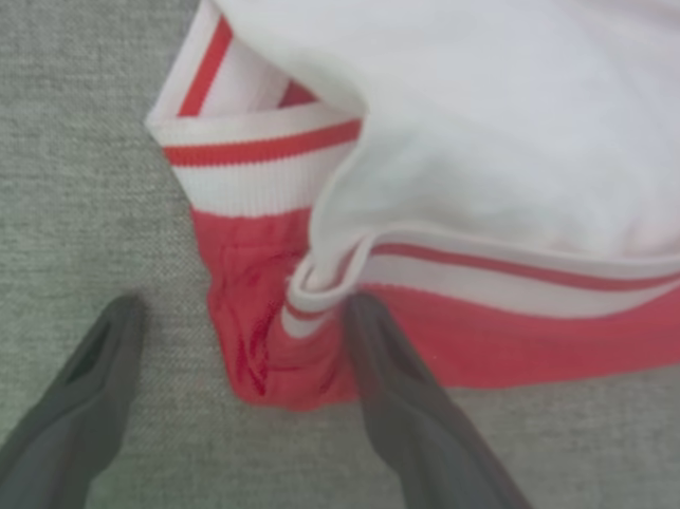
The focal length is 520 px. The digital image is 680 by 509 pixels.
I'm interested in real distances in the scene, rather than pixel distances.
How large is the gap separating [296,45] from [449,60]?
0.100ft

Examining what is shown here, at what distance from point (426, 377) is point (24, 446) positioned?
0.06 m

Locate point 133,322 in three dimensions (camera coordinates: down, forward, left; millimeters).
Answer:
(12, 88, 36)

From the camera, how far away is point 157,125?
97 millimetres

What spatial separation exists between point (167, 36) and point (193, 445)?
8.0 cm

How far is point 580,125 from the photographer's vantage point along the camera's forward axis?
0.11 meters

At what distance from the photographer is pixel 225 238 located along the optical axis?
0.10 meters

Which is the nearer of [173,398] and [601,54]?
[173,398]

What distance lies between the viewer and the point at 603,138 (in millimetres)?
111

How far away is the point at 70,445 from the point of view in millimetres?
66

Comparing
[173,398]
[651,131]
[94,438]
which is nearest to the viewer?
[94,438]

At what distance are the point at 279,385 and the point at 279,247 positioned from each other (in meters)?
0.03

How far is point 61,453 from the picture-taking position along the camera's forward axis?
0.07 metres

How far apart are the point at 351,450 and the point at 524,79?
0.266 feet

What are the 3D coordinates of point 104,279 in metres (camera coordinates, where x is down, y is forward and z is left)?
(0.004, 0.092, 0.044)

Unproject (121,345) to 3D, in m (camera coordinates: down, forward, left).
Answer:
(0.015, 0.083, 0.036)

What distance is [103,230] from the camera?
93 mm

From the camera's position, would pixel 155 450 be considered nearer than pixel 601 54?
Yes

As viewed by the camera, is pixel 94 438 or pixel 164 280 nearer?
pixel 94 438

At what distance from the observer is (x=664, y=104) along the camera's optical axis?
120 mm

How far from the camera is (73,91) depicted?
3.74 inches

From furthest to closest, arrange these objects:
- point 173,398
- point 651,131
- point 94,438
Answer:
point 651,131
point 173,398
point 94,438

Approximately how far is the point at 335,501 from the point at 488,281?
0.172 ft
